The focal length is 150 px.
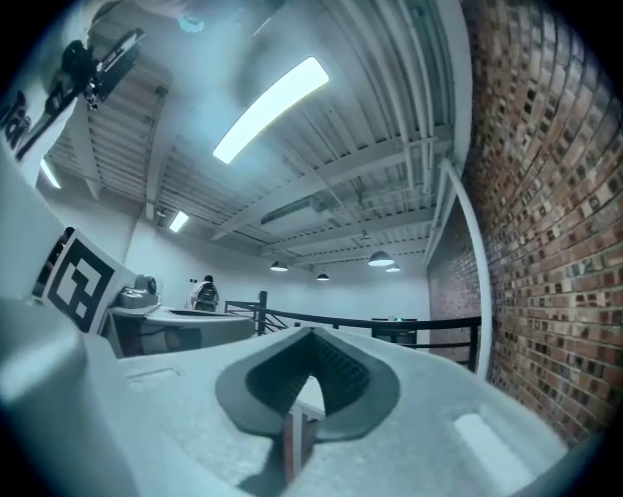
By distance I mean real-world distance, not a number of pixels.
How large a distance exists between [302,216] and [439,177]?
2341mm

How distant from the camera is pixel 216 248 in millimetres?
4410

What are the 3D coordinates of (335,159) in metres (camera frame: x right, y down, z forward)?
(0.325, -1.256, 1.944)

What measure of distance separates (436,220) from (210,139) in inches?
148.57

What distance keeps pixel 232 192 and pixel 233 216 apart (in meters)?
0.923

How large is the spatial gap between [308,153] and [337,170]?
45.8cm

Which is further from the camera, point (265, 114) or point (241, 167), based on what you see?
point (241, 167)

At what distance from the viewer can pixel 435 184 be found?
188.7 cm

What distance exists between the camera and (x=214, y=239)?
411.0cm

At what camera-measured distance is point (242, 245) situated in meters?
5.137

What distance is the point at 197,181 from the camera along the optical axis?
89.13 inches

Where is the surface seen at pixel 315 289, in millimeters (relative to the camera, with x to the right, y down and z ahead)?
(155, 1858, 6684)

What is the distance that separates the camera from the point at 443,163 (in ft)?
3.811

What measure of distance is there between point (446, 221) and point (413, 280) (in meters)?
3.872

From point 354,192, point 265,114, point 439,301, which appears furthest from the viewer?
point 439,301

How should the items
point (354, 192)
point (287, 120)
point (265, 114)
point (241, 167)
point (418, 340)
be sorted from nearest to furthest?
point (265, 114), point (287, 120), point (241, 167), point (354, 192), point (418, 340)

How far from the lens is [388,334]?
578.8 centimetres

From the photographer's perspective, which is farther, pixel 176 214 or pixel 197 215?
pixel 197 215

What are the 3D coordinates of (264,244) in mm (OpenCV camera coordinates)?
(-1726, -152, 5486)

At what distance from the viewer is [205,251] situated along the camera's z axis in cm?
412.9

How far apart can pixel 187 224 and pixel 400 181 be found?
17.244ft

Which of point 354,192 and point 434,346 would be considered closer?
point 434,346

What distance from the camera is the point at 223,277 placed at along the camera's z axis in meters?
4.457
